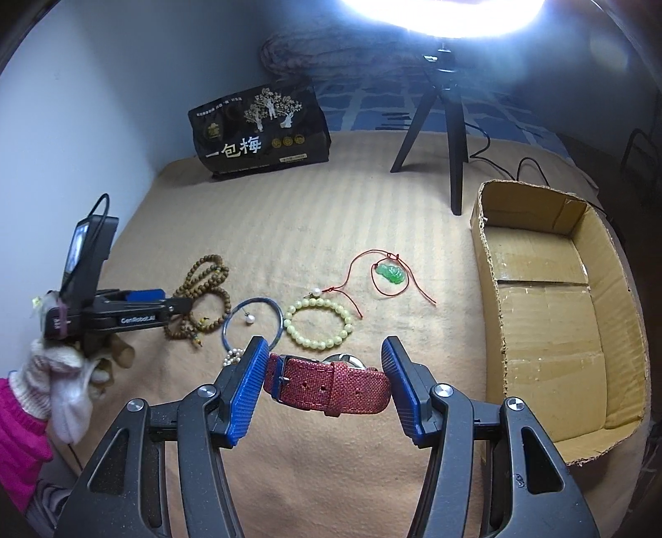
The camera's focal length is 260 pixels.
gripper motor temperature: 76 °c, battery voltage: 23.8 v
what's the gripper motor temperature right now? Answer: 76 °c
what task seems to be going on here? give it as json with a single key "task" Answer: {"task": "picking up jewelry and accessories with hand-held grippers, likely to put them in the cardboard box"}
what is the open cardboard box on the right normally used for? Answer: it's normally used for storing or carrying things.
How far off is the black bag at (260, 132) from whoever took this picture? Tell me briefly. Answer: Estimated at 37.2 cm.
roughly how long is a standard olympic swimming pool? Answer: an olympic swimming pool is 50 meters long.
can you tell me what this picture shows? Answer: a gripper holds a red watch strap over a tan surface with bracelets, a green pendant on a red cord, a cardboard box, a black bag and a lit lamp on a tripod, while a gloved hand holds another device on the left.
